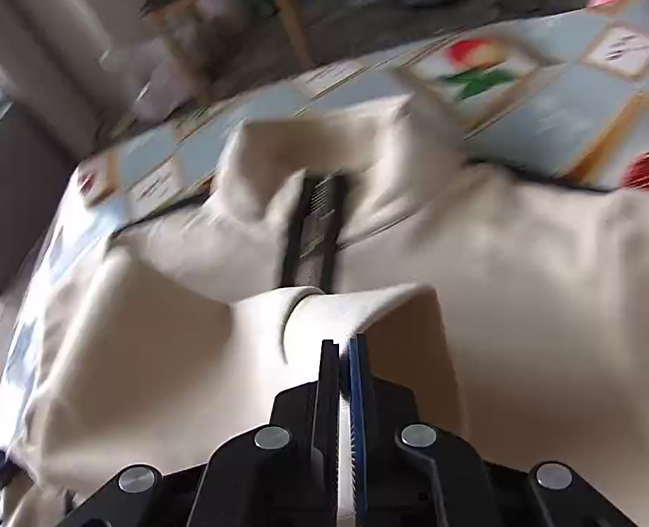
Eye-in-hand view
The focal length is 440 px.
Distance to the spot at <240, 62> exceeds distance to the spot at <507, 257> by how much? 118 cm.
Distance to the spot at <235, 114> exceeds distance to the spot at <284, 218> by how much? 11 cm.
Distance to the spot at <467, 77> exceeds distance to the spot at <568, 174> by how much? 8 cm.
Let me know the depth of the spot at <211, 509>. 6 cm.
